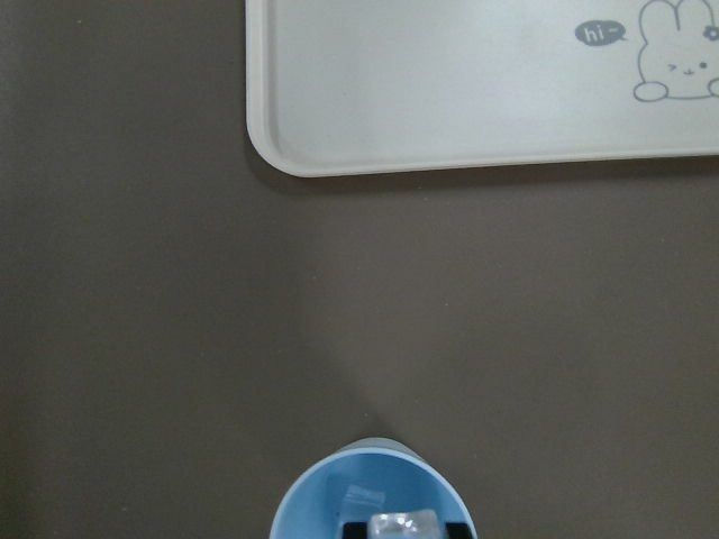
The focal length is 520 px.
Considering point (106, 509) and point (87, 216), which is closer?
point (106, 509)

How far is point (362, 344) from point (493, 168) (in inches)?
4.80

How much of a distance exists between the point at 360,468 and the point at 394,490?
21mm

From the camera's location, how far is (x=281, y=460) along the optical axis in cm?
27.4

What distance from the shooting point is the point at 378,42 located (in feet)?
1.00

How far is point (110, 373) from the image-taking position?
285 mm

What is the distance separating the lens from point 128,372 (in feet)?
0.93

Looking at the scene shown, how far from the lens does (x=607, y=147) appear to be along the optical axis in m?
0.29

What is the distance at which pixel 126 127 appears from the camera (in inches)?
11.99

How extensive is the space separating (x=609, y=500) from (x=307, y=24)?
0.31 meters

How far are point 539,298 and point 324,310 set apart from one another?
4.59 inches

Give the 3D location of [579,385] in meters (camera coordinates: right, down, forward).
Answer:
(0.114, 0.062, 0.272)

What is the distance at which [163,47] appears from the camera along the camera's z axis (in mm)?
311

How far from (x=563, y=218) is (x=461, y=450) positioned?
13.7 cm

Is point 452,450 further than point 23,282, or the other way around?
point 23,282

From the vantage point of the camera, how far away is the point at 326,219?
291mm

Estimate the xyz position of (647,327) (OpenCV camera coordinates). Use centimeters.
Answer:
(15.2, 3.2, 27.5)

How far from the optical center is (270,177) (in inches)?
11.66

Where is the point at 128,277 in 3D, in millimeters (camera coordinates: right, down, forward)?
(-131, 6, 292)

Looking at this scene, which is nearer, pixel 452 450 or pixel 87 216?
pixel 452 450
